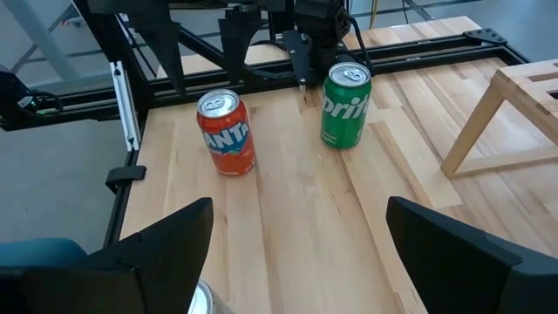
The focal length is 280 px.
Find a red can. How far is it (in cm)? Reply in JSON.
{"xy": [221, 116], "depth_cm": 34.8}
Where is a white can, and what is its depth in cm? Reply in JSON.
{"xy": [202, 301], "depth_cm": 20.0}
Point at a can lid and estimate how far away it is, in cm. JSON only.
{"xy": [350, 73], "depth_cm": 37.6}
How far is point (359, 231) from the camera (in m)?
0.364
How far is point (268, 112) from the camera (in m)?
0.528
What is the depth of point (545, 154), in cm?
41.5
